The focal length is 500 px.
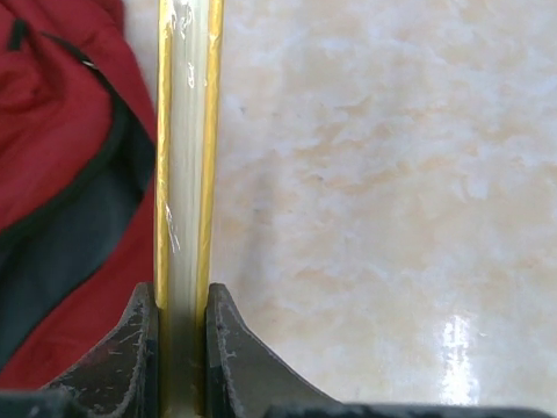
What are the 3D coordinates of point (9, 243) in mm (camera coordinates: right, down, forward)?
(-203, 26, 354)

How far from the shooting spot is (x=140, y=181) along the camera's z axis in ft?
1.232

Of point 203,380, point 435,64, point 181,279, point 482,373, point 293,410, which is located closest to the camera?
point 293,410

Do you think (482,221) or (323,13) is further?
(323,13)

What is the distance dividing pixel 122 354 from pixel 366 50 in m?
0.359

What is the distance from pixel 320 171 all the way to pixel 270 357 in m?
0.301

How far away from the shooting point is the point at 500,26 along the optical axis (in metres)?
0.390

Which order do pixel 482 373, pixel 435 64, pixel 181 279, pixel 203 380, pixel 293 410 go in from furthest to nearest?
pixel 435 64, pixel 482 373, pixel 181 279, pixel 203 380, pixel 293 410

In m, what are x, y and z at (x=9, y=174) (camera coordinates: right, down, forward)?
(-0.205, -0.026, 0.357)

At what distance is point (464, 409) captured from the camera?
1.39 inches

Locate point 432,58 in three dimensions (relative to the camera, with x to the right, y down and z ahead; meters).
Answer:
(0.111, -0.110, 0.392)

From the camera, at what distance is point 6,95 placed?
0.346 metres

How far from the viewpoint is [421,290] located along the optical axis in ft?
1.172

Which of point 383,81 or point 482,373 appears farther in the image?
point 383,81

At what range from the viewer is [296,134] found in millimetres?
392

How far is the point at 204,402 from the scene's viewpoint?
2.48 inches

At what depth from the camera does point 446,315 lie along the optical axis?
0.352 metres

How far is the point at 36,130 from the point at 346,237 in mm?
243

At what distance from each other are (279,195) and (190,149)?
0.274m

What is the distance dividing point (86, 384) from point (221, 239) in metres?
0.312

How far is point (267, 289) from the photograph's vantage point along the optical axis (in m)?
0.369

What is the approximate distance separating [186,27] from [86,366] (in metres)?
0.070

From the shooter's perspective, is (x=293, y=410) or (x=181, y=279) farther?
(x=181, y=279)
